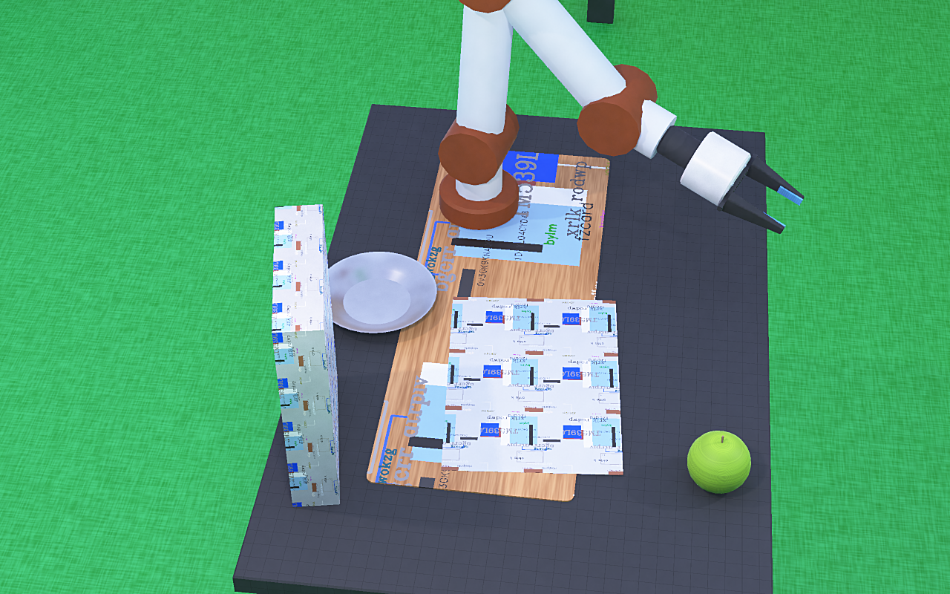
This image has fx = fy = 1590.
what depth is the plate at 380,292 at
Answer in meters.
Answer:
2.06 meters.
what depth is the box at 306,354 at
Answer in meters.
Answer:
1.64 meters.
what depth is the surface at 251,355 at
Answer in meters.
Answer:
3.32 meters.
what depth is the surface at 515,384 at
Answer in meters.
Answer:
1.94 meters.
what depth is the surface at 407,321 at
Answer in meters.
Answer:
2.00 meters.
